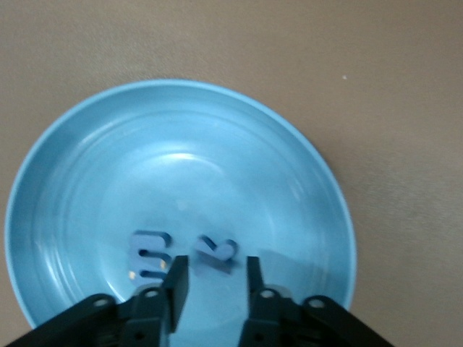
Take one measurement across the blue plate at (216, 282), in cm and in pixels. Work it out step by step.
Real size ~ 19.0 cm
Edges: (6, 213), (349, 213)
Apparent size = 349 - 6 = 343 px
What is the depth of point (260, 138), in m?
0.154
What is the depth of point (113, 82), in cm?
16.9
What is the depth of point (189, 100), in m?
0.151
